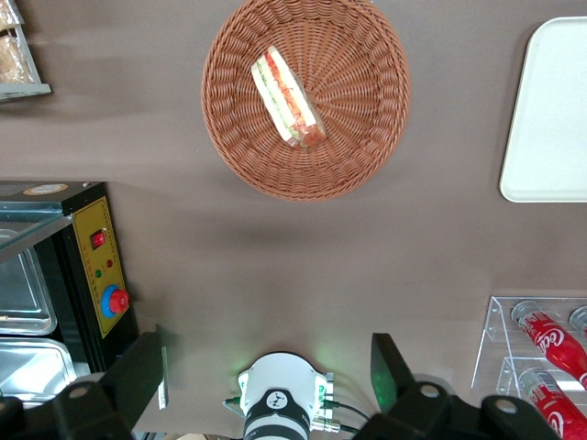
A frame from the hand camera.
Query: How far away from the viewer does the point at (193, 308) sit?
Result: Approx. 71.2 centimetres.
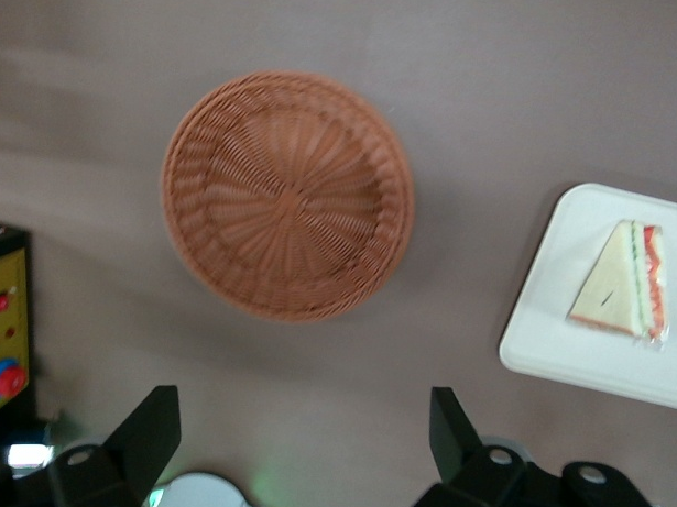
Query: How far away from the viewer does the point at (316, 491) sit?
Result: Approx. 70.4 centimetres.
